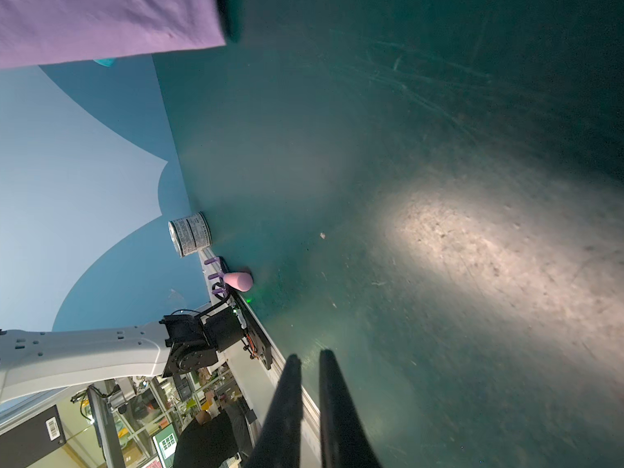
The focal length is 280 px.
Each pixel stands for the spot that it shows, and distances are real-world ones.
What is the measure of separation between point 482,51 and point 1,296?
0.844 m

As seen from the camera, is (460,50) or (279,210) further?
(279,210)

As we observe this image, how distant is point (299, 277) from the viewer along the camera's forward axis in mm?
276

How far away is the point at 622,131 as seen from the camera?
77 mm

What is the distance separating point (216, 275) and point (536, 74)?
558 mm

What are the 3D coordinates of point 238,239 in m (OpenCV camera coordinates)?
(-0.108, 0.006, 0.399)

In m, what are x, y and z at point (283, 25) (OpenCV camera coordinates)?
(-0.018, -0.124, 0.167)

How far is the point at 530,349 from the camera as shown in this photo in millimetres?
120

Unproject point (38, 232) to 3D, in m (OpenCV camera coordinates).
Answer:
(-0.548, -0.003, 0.535)

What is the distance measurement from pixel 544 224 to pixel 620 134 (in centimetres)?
3.2

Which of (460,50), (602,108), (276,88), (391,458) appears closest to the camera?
(602,108)

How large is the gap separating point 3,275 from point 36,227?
0.111 m

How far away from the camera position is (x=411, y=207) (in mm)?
141

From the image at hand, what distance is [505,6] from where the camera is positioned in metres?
0.085

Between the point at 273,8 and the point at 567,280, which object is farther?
the point at 273,8

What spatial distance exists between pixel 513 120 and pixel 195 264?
0.789m

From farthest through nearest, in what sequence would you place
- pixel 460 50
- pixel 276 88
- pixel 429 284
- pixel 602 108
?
1. pixel 276 88
2. pixel 429 284
3. pixel 460 50
4. pixel 602 108

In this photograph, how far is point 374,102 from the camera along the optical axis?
0.446ft

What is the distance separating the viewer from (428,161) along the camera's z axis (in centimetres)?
12.5

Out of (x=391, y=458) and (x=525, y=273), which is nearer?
(x=525, y=273)

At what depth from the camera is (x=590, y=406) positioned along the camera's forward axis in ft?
0.362

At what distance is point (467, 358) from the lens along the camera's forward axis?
0.486ft

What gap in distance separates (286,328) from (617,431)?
0.292 metres
